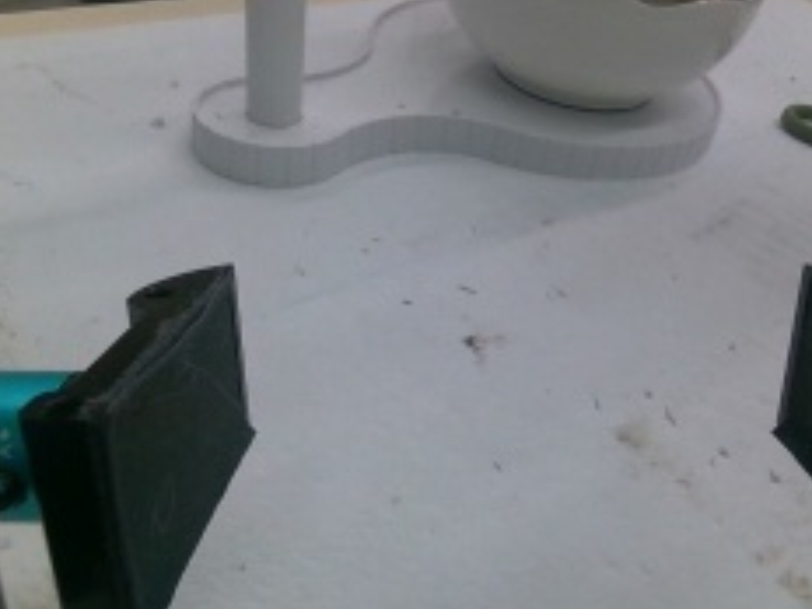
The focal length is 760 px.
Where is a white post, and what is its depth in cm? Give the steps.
Pixel: (281, 40)
Endpoints: (246, 7), (306, 7)
Apparent size = 306 - 246 = 60 px
Physical size ≈ 2.0 cm
Distance = focal length · physical size / apparent size = 760 · 2.0 / 60 = 25.3 cm
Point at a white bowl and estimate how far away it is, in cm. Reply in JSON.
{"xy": [600, 50], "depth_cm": 28.6}
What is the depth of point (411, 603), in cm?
15.8
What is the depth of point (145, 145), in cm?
27.8
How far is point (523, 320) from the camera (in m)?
0.235
